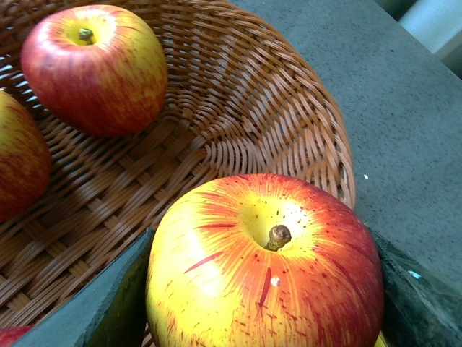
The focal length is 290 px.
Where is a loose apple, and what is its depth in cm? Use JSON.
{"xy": [94, 69], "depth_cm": 13.5}
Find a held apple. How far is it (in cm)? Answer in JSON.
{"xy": [267, 268], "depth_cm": 6.6}
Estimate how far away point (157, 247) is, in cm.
8.0
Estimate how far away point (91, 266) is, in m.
0.16
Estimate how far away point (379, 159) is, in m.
0.27
